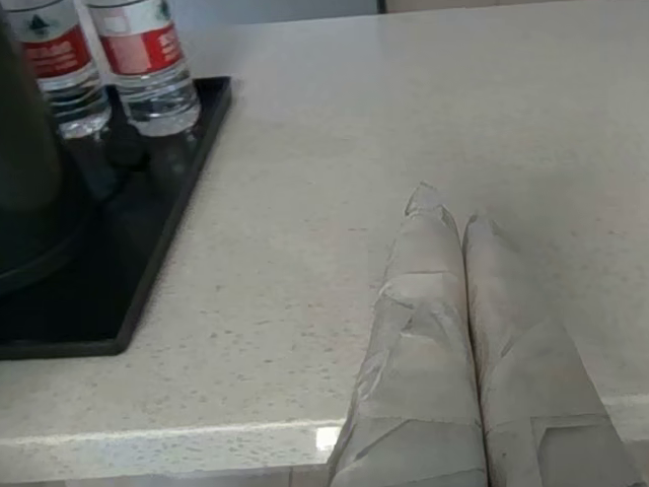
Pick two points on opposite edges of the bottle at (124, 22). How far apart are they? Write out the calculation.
Actual size ≈ 6.0 cm
Edge pixels: (98, 33), (167, 6)
Size in the image = √((167 − 98)² + (33 − 6)²) = 74 px
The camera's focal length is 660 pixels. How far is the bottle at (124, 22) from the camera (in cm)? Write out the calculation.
Distance from the camera = focal length × actual size ÷ size in the image = 660 × 6.0 ÷ 74 = 53.5 cm
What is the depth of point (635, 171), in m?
0.501
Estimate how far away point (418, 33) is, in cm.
73.1
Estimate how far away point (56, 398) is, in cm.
37.2
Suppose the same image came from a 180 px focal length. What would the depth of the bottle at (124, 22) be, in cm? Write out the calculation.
Distance from the camera = focal length × actual size ÷ size in the image = 180 × 6.0 ÷ 74 = 14.6 cm
